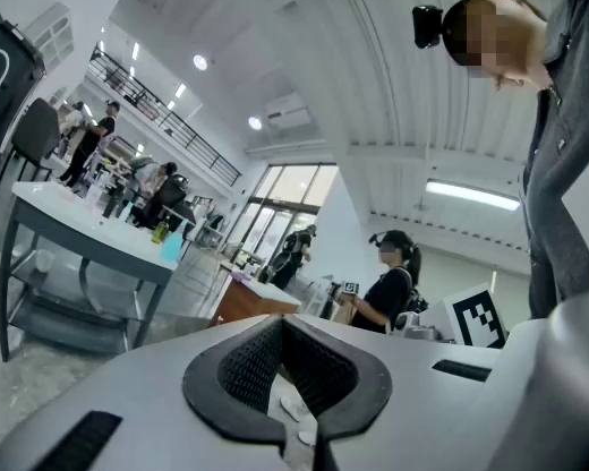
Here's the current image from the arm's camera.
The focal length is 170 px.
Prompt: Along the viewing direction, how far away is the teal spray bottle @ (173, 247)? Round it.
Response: Roughly 25 inches

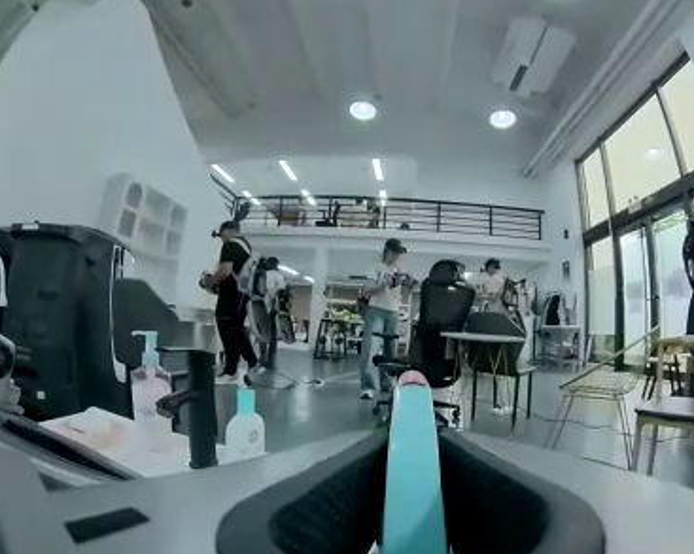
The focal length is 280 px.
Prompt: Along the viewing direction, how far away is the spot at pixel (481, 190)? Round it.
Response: Roughly 238 inches

